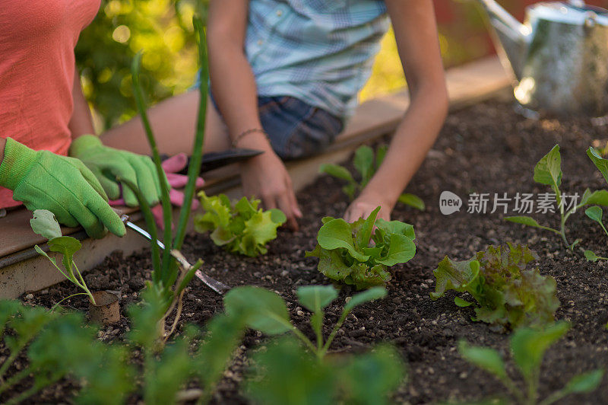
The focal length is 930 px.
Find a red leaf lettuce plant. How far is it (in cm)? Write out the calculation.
Position in the image: (501, 288)
Edges: (435, 269), (558, 303)
Apparent span = √((558 − 435)² + (303 − 269)²) = 128 px
Real span ≈ 13.5 cm
Distance from the camera = focal length × real span / apparent span = 930 × 13.5 / 128 = 98.1 cm
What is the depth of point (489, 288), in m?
0.99
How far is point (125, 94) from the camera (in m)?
1.70
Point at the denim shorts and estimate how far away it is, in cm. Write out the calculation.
Position in the image: (296, 126)
Edges: (210, 93), (333, 138)
Apparent span = √((333 − 210)² + (138 − 93)²) = 131 px
Real span ≈ 19.9 cm
Distance from the camera = focal length × real span / apparent span = 930 × 19.9 / 131 = 141.3 cm
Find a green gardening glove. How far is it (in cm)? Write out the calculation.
Position in the image: (118, 168)
Edges: (72, 141), (159, 196)
Apparent span = √((159 − 72)² + (196 − 141)²) = 103 px
Real span ≈ 13.3 cm
Distance from the camera = focal length × real span / apparent span = 930 × 13.3 / 103 = 120.1 cm
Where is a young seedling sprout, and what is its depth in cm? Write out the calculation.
Position in the image: (278, 314)
Edges: (226, 310), (383, 296)
Apparent span = √((383 − 226)² + (310 − 296)²) = 158 px
Real span ≈ 14.9 cm
Distance from the camera = focal length × real span / apparent span = 930 × 14.9 / 158 = 87.7 cm
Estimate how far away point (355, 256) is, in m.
1.04
